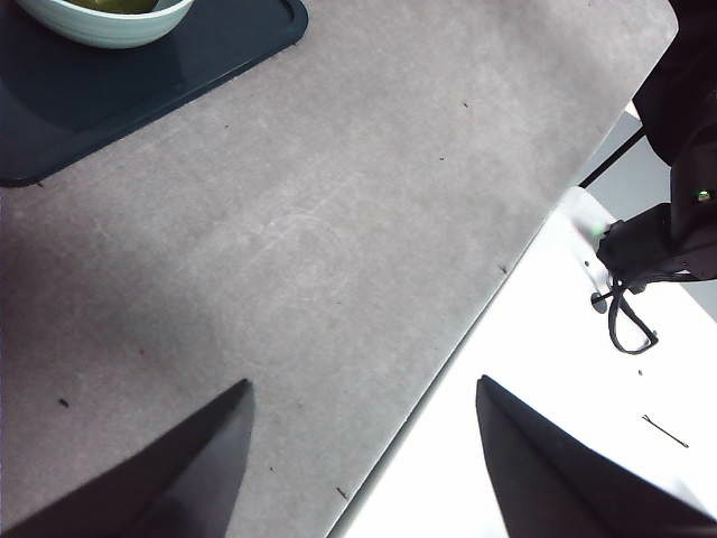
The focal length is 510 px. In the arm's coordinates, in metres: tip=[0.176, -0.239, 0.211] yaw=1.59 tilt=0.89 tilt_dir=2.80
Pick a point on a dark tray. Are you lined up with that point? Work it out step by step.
Dark tray: at (133, 85)
Going straight down, the gripper lands at: (229, 465)
Gap right in the picture ~ -0.090 m
Gap up in the picture ~ 0.225 m
Picture right, in the arm's axes = (cos(yaw), sin(yaw)) = (cos(1.59), sin(1.59)) = (-0.019, 1.000)
Picture up, in the arm's axes = (-sin(yaw), cos(yaw)) = (-1.000, -0.019)
Move = gap right * picture right + gap up * picture up = -0.090 * (-0.019, 1.000) + 0.225 * (-1.000, -0.019) = (-0.223, -0.094) m
New position = tip + move = (0.176, -0.239) + (-0.223, -0.094) = (-0.047, -0.333) m
Distance to move = sqrt((-0.223)**2 + (-0.094)**2) = 0.242 m
Lined up (within 0.02 m)? 0.242 >= 0.02, so no
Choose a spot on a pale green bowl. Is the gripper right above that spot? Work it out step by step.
Pale green bowl: at (105, 21)
Going straight down, the gripper lands at: (229, 465)
Gap right in the picture ~ -0.104 m
Gap up in the picture ~ 0.220 m
Picture right, in the arm's axes = (cos(yaw), sin(yaw)) = (cos(1.59), sin(1.59)) = (-0.019, 1.000)
Picture up, in the arm's axes = (-sin(yaw), cos(yaw)) = (-1.000, -0.019)
Move = gap right * picture right + gap up * picture up = -0.104 * (-0.019, 1.000) + 0.220 * (-1.000, -0.019) = (-0.218, -0.108) m
New position = tip + move = (0.176, -0.239) + (-0.218, -0.108) = (-0.042, -0.347) m
Distance to move = sqrt((-0.218)**2 + (-0.108)**2) = 0.243 m
Lined up (within 0.02 m)? 0.243 >= 0.02, so no
